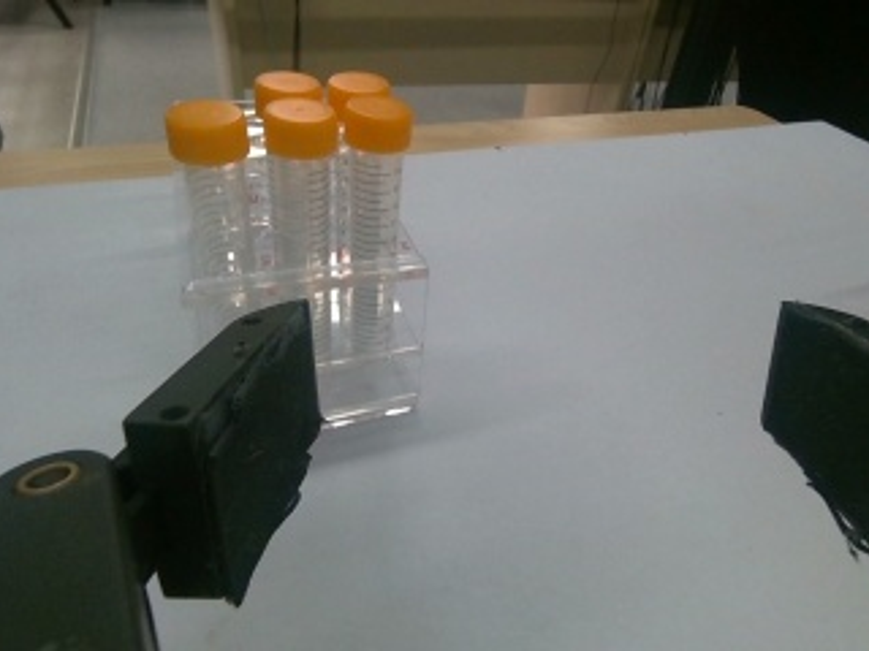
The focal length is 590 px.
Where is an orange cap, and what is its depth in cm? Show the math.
Pixel: (207, 134)
Edge pixels: (167, 132), (245, 132)
Apparent size = 245 - 167 = 78 px
Real size ≈ 2.0 cm
Distance = focal length · real size / apparent size = 590 · 2.0 / 78 = 15.1 cm
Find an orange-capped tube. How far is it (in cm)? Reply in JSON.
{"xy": [283, 85], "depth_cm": 18.2}
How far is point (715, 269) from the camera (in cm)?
36.6
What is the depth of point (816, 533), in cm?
22.4
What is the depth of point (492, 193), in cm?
40.4
